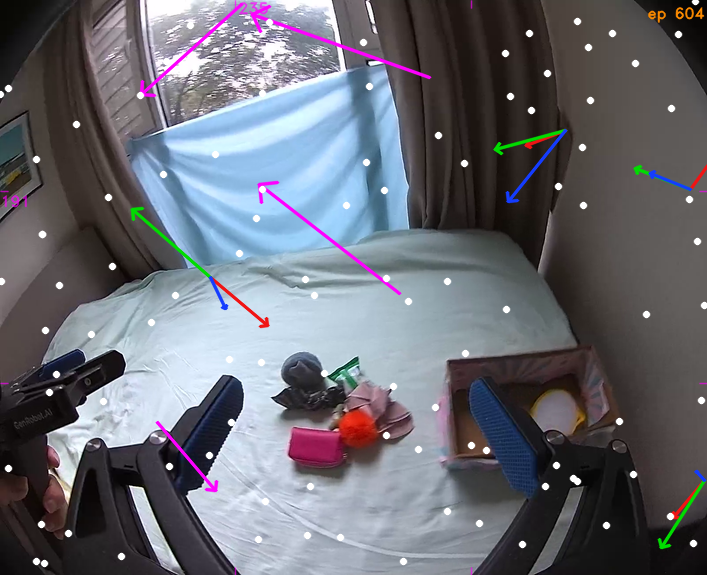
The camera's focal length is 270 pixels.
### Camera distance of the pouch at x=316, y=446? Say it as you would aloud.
forty-two centimetres

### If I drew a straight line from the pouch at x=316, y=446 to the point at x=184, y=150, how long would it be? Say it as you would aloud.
one hundred twenty centimetres

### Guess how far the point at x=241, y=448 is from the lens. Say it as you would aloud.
forty-six centimetres

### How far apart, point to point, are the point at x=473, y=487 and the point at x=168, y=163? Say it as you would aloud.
one hundred fifty centimetres

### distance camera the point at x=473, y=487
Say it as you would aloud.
thirty-four centimetres

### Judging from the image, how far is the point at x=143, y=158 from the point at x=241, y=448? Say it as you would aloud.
one hundred thirty centimetres

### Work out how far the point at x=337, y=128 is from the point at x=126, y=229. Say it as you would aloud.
one hundred five centimetres

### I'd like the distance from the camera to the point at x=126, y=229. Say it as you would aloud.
ninety centimetres

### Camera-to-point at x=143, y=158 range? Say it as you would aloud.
eighty-five centimetres

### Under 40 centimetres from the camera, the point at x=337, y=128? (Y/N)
N

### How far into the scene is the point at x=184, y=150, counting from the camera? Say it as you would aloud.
eighty-six centimetres

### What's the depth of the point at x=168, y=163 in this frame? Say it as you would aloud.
eighty-nine centimetres

